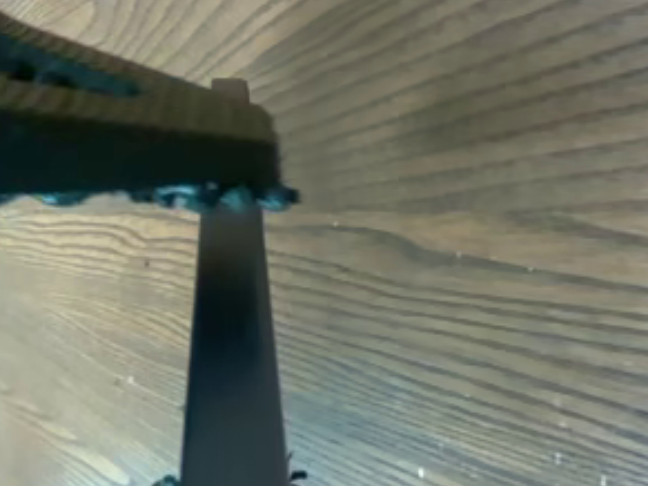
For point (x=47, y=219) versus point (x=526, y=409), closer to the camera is point (x=526, y=409).
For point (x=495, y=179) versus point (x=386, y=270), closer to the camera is point (x=495, y=179).
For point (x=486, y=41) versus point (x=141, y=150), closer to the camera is point (x=141, y=150).
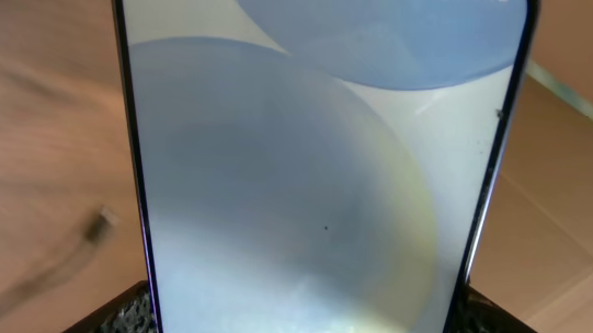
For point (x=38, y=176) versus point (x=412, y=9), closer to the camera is point (x=412, y=9).
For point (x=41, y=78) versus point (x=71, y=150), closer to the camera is point (x=41, y=78).
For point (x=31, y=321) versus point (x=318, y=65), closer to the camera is point (x=318, y=65).
